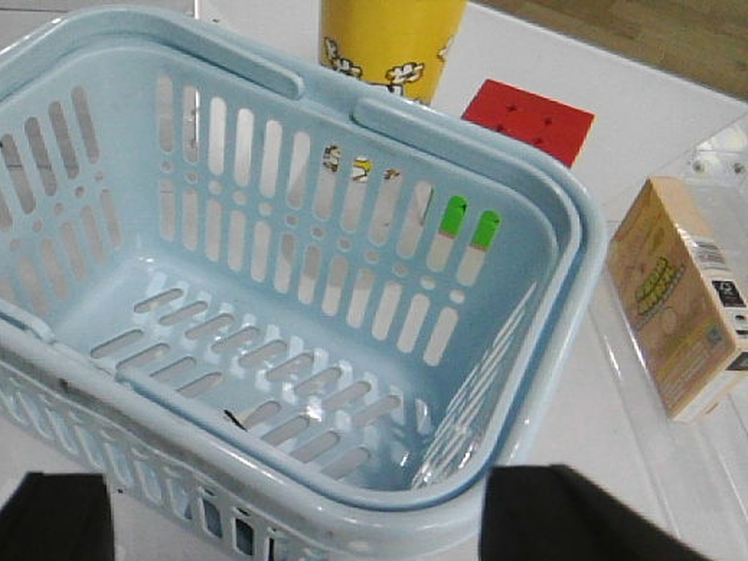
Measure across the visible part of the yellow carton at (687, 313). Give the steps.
Physical span ≈ 15.5 cm
Edges: (635, 202), (725, 393)
Span in pixels = √((725 - 635)² + (393 - 202)²) = 211 px
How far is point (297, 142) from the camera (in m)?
0.409
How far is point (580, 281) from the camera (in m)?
0.304
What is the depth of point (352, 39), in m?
0.511
